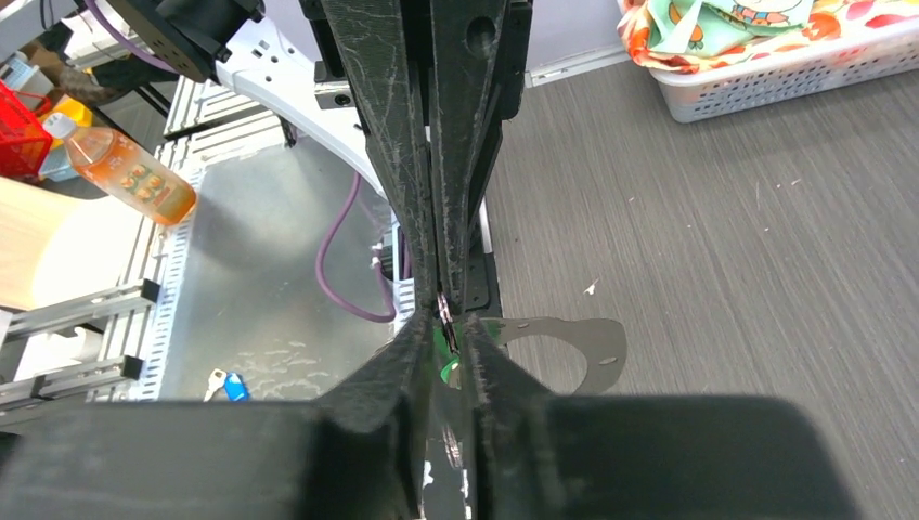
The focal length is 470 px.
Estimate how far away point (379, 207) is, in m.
0.644
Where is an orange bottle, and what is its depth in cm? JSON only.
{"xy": [125, 169], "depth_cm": 63.6}
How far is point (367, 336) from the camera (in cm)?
56.1
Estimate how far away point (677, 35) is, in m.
0.457
